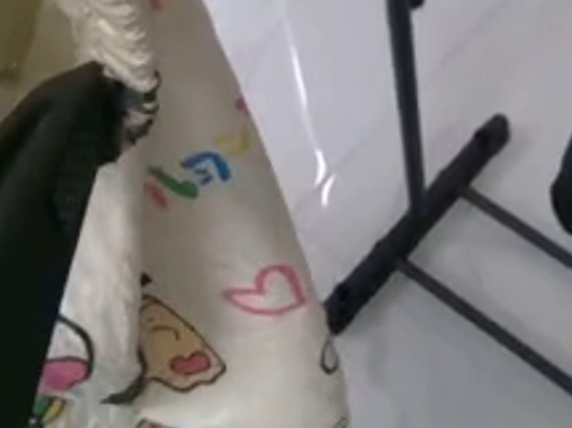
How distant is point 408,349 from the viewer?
3.853 feet

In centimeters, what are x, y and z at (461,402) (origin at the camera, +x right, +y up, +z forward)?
(22.9, -24.1, 112.9)

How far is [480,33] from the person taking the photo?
1377mm

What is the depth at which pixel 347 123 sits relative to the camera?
1.35 meters

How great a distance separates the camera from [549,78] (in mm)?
1317

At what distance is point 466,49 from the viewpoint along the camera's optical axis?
1.37m

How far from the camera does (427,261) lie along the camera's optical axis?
1.23 meters

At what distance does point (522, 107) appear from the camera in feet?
4.29

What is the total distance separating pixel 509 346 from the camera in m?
1.15

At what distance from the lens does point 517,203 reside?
124.1 cm
